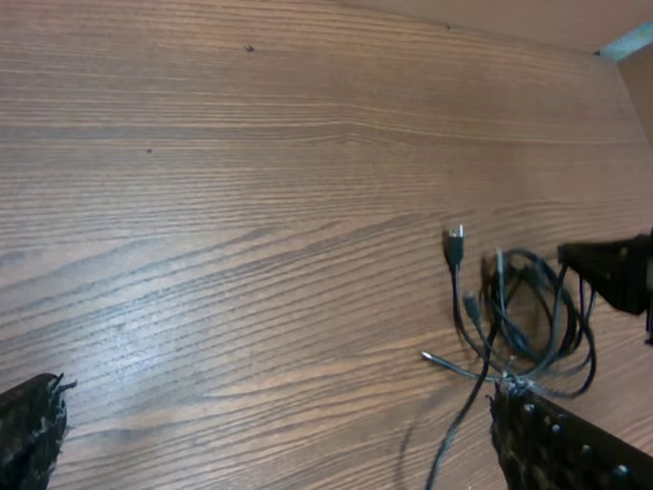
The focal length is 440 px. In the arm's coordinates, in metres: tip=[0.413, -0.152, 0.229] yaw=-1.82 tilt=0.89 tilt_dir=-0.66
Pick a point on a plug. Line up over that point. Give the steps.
Plug: at (455, 237)
Where the gripper would land: (127, 398)
Error right in the image ≈ 0.316 m
Error up in the image ≈ 0.165 m
Image right, in the arm's axes = (cos(yaw), sin(yaw)) = (cos(-1.82), sin(-1.82)) = (-0.247, -0.969)
Image up, in the arm's axes = (-sin(yaw), cos(yaw)) = (0.969, -0.247)
Move = error right × image right + error up × image up = 0.316 × (-0.247, -0.969) + 0.165 × (0.969, -0.247) = (0.082, -0.347) m
New position = tip + move = (0.413, -0.152) + (0.082, -0.347) = (0.495, -0.499) m
Length of the move = √(0.082² + (-0.347)²) = 0.357 m
Lined up already (within 0.02 m)? 0.357 ≥ 0.02, so no
